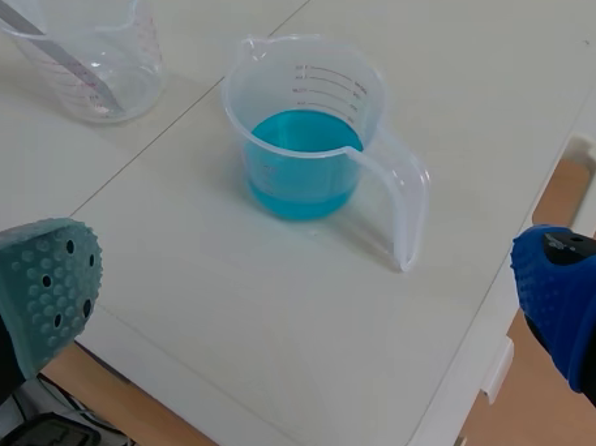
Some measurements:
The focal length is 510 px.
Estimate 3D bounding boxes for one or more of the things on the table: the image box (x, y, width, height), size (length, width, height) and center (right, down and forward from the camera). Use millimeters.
1. clear plastic measuring cup: [222, 35, 207, 236]; [134, 93, 83]; [13, -37, 324] mm

